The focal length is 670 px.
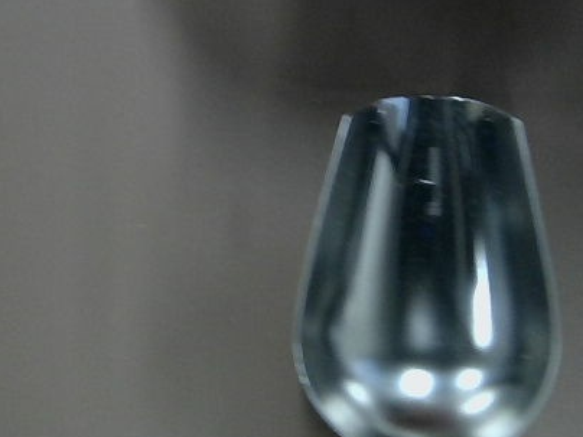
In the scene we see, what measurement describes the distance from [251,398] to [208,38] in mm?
167

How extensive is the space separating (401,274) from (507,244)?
0.149 feet

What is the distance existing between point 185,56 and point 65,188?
8.5 cm

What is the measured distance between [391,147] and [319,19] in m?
0.070

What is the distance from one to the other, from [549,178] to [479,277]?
5.7 cm

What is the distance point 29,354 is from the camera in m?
0.323

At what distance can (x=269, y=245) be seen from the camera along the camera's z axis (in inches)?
12.00

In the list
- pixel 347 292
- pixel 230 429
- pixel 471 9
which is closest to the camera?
pixel 347 292

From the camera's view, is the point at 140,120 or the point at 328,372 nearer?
the point at 328,372

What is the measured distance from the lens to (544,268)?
27.5 cm

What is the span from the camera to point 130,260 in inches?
12.38

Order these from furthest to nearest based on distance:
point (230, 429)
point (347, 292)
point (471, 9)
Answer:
point (230, 429)
point (471, 9)
point (347, 292)

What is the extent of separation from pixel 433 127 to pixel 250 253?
0.324 feet

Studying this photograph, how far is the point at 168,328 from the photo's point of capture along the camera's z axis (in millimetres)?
313

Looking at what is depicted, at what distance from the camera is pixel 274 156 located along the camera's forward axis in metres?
0.303

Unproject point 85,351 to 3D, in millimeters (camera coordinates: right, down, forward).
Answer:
(-99, 64, 319)

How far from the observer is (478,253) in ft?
0.891

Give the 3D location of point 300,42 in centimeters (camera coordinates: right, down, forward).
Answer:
(0.4, -8.0, 30.0)

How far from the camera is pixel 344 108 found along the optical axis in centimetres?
29.8

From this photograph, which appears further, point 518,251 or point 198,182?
point 198,182

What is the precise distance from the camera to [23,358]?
0.324 meters

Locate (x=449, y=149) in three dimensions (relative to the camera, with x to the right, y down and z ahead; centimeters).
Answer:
(6.5, -2.9, 27.8)

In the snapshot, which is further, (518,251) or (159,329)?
(159,329)
